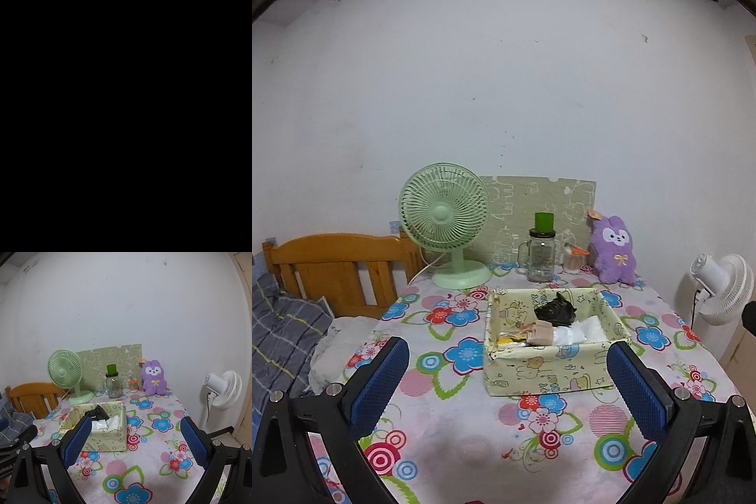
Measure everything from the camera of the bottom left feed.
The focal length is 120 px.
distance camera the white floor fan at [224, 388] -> 0.572 metres.
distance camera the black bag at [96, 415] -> 0.345 metres.
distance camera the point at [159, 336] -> 0.710 metres.
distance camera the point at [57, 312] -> 0.670 metres.
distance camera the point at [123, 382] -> 0.809 metres.
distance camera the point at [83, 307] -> 0.666 metres.
